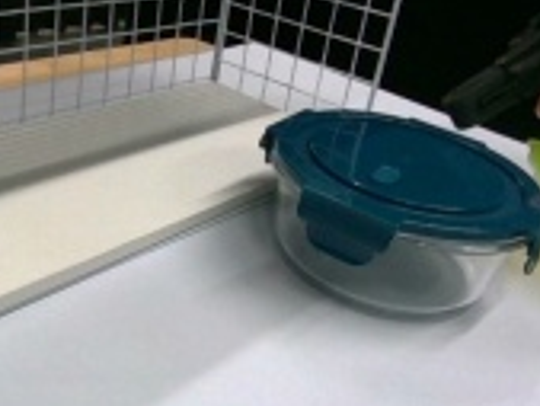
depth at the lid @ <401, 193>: 37.0 centimeters
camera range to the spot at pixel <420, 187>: 38.9 centimeters
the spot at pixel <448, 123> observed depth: 66.1 centimeters
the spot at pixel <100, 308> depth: 33.2 centimeters
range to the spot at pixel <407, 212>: 35.0 centimeters
